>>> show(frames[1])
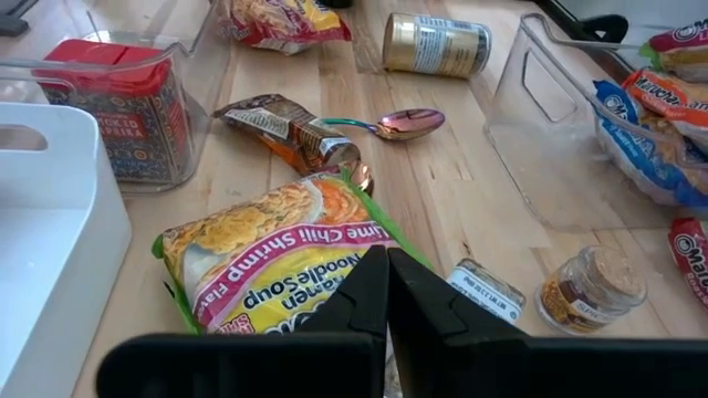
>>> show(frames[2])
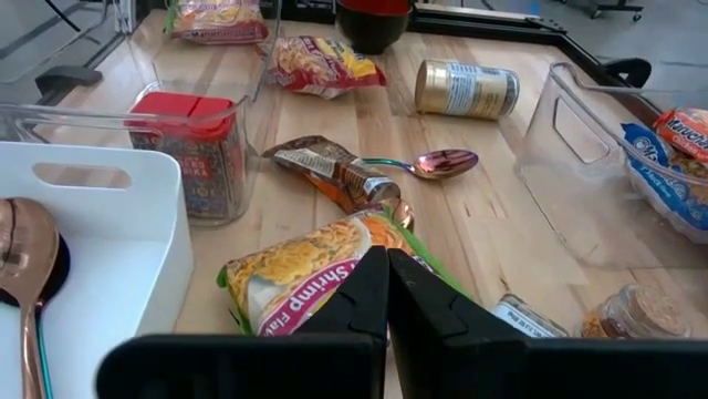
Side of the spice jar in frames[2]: right.
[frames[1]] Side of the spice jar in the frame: right.
